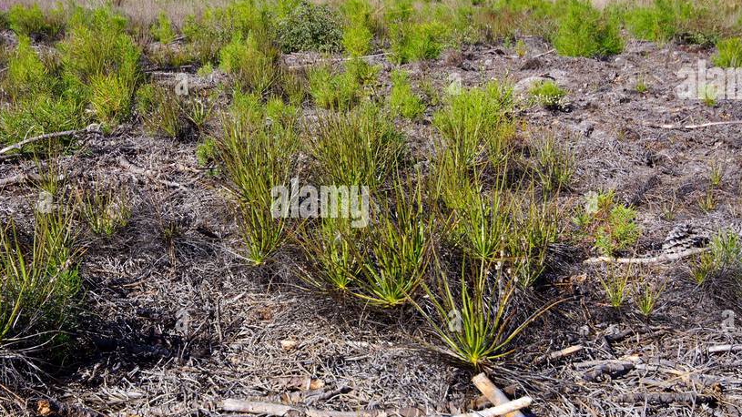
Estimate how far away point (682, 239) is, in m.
3.623
